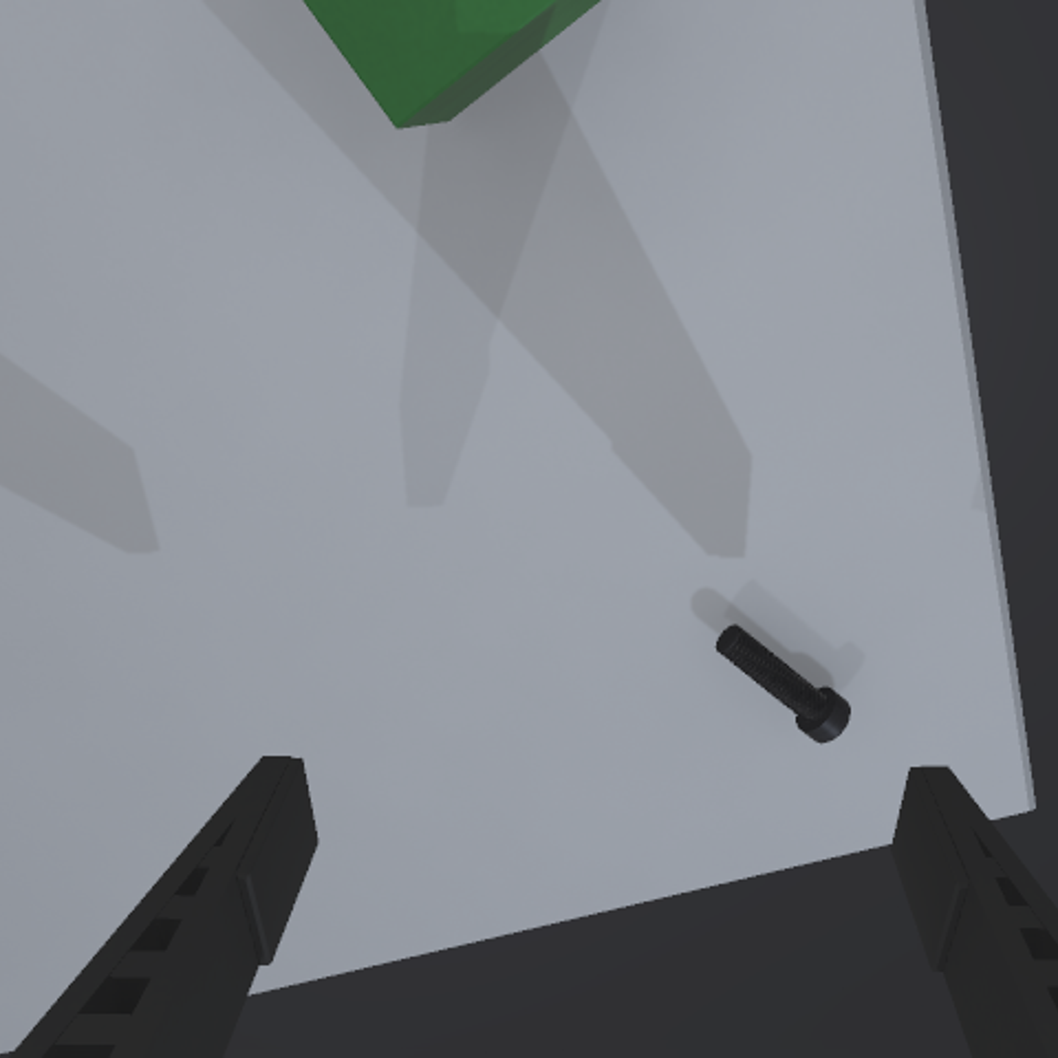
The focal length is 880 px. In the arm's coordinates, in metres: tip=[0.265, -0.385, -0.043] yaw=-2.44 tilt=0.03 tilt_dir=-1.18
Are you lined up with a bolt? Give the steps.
Bolt: pixel (787, 684)
Going straight down, the gripper lands at: (608, 663)
Offset right in the image ≈ 0.031 m
Offset up in the image ≈ 0.001 m
Image right, in the arm's axes = (cos(yaw), sin(yaw)) = (cos(-2.44), sin(-2.44)) = (-0.764, -0.645)
Image up, in the arm's axes = (-sin(yaw), cos(yaw)) = (0.645, -0.764)
Move = offset right × image right + offset up × image up = 0.031 × (-0.764, -0.645) + 0.001 × (0.645, -0.764) = (-0.023, -0.021) m
Goal = tip + move = (0.265, -0.385) + (-0.023, -0.021) = (0.242, -0.406) m
Length of the move = √((-0.023)² + (-0.021)²) = 0.031 m
Lined up (within 0.02 m)? 0.031 ≥ 0.02, so no
